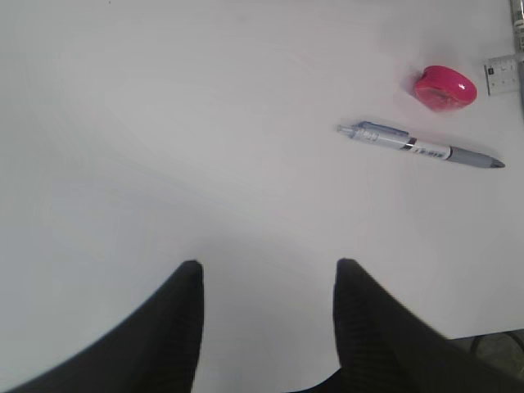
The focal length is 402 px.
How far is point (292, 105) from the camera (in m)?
0.304
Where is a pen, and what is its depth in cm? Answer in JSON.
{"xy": [420, 146], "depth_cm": 31.8}
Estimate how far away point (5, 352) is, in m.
0.275
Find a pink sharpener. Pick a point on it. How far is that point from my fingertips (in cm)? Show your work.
Where the fingertips would meet: pixel (269, 289), depth ≈ 12.0 cm
Pink sharpener: pixel (444, 89), depth ≈ 29.6 cm
Forward = object depth − fingertip depth = 29.6 − 12.0 = 17.6 cm
Right of the fingertips ≈ 13.1 cm
Down from the fingertips ≈ -10.1 cm
Distance = √(forward² + right² + down²) = √(17.6² + 13.1² + (-10.1)²) = 24.2 cm
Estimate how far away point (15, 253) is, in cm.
27.2
